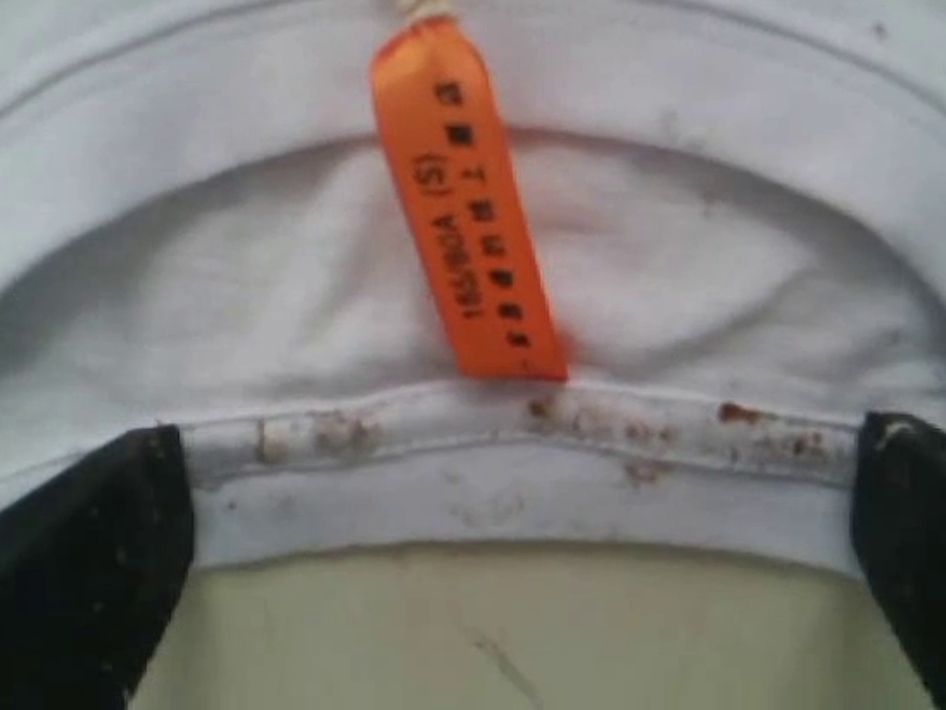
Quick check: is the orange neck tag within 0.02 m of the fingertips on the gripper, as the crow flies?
no
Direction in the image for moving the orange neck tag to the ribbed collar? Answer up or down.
down
